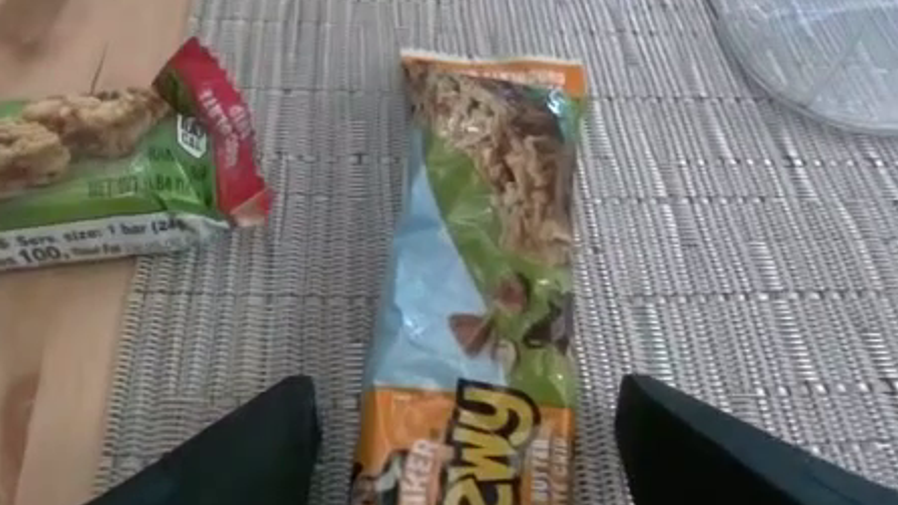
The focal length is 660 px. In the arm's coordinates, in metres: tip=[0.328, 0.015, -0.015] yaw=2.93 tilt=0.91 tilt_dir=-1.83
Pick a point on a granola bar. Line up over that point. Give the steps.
Granola bar: pixel (479, 409)
Going straight down, the gripper lands at: (468, 401)
Error right in the picture ≈ -0.001 m
Error up in the picture ≈ -0.007 m
Picture right, in the arm's axes = (cos(yaw), sin(yaw)) = (cos(2.93), sin(2.93)) = (-0.978, 0.210)
Picture up, in the arm's axes = (-sin(yaw), cos(yaw)) = (-0.210, -0.978)
Move = error right * picture right + error up * picture up = -0.001 * (-0.978, 0.210) + (-0.007) * (-0.210, -0.978) = (0.002, 0.007) m
Goal = tip + move = (0.328, 0.015) + (0.002, 0.007) = (0.330, 0.022) m
Length of the move = sqrt(0.002^2 + 0.007^2) = 0.007 m
Already lined up (within 0.02 m)? 0.007 < 0.02, so yes
